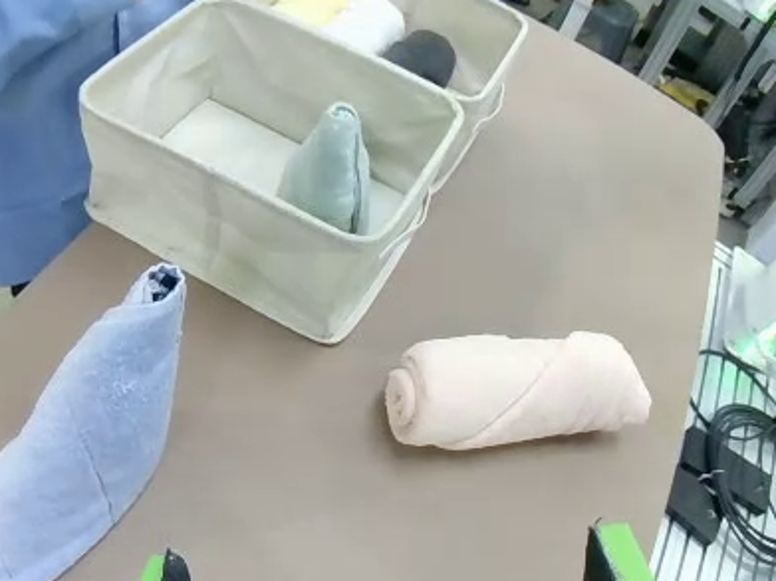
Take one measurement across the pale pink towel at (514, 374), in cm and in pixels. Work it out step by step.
Real span: about 8.1 cm
Edge pixels: (511, 339), (522, 438)
Span in the image = sqrt((522 - 511)^2 + (438 - 339)^2) = 100 px
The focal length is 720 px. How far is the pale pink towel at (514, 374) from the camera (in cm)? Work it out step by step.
Depth = focal length * real span / span in the image = 720 * 8.1 / 100 = 58.3 cm
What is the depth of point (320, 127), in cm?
55.0
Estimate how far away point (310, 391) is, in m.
0.598
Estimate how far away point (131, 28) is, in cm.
67.8
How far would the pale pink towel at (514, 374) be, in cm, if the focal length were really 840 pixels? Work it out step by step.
Depth = focal length * real span / span in the image = 840 * 8.1 / 100 = 68.0 cm
